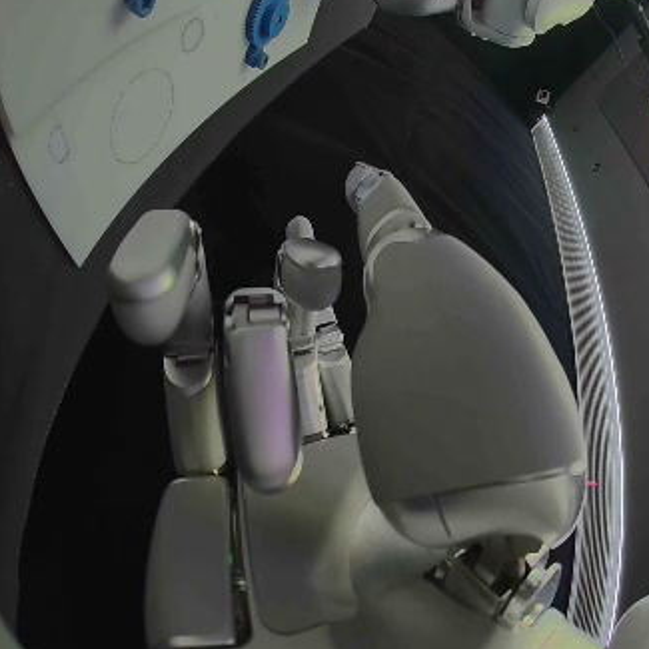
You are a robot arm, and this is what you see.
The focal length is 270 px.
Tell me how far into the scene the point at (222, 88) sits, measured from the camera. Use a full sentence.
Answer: Seen from the camera, the point at (222, 88) lies at a depth of 23.1 centimeters.
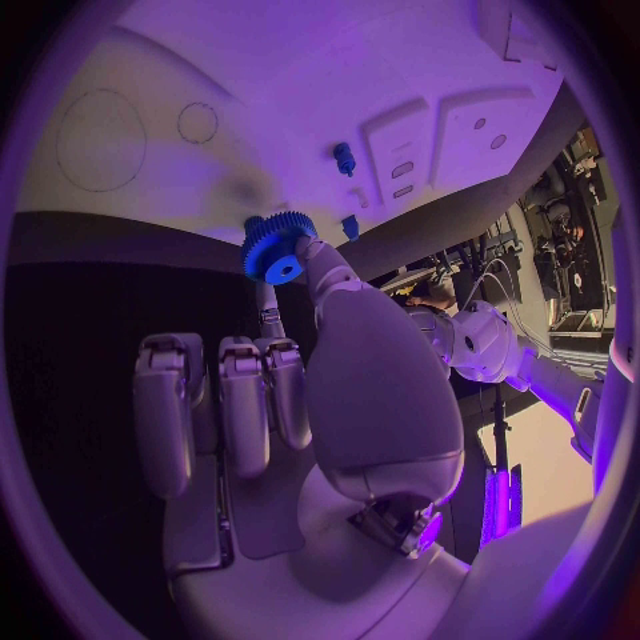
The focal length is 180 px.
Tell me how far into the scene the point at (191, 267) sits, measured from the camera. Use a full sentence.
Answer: Seen from the camera, the point at (191, 267) lies at a depth of 21.3 centimeters.
